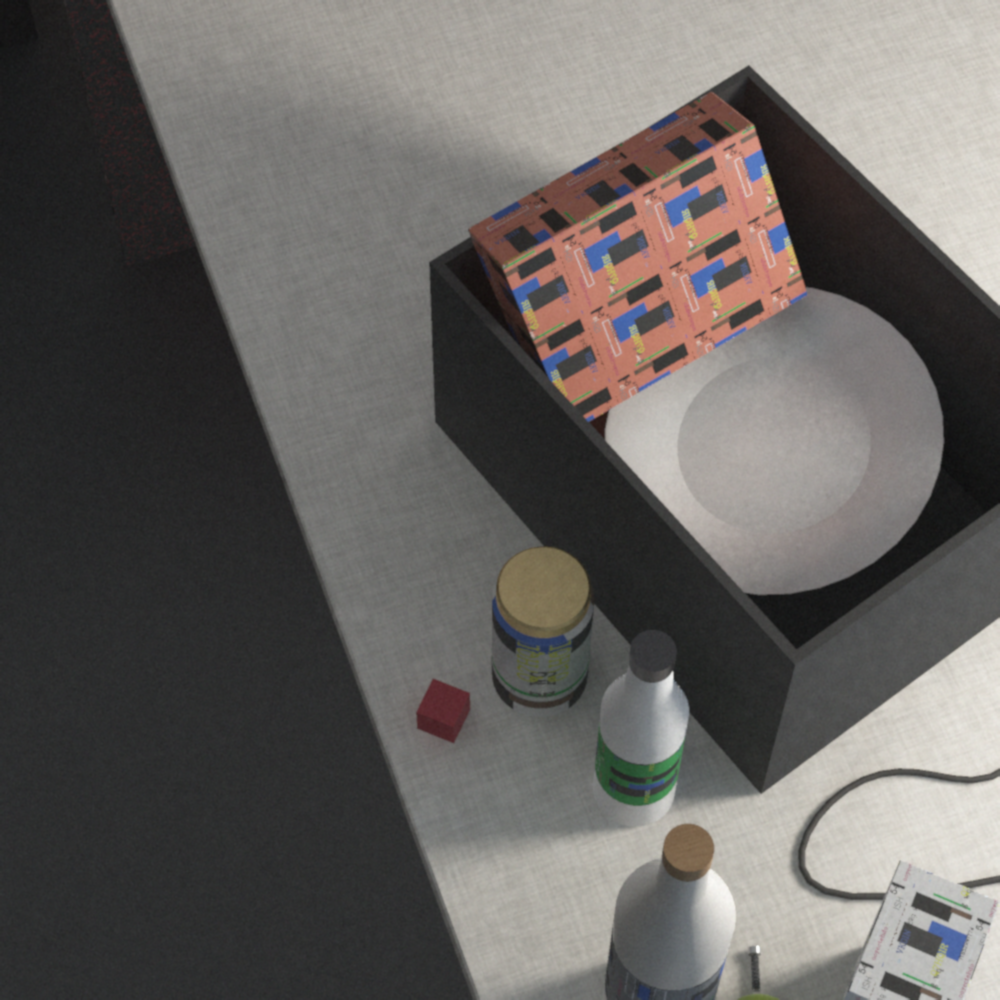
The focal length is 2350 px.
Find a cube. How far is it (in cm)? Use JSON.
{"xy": [443, 710], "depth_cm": 171.8}
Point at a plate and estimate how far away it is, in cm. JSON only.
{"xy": [791, 444], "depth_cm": 173.4}
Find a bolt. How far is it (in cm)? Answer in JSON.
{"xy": [755, 966], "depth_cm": 164.8}
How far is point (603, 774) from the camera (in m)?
1.657
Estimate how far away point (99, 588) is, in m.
2.737
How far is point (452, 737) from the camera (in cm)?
172.8
